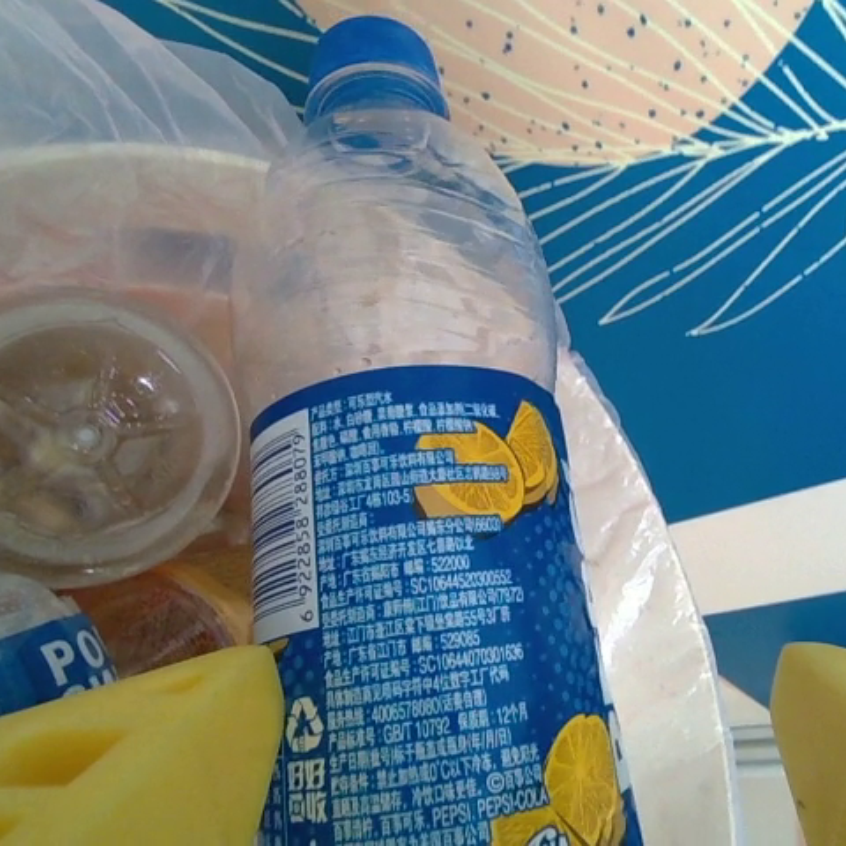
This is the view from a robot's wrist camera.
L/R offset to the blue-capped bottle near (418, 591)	Left: 0.6 in
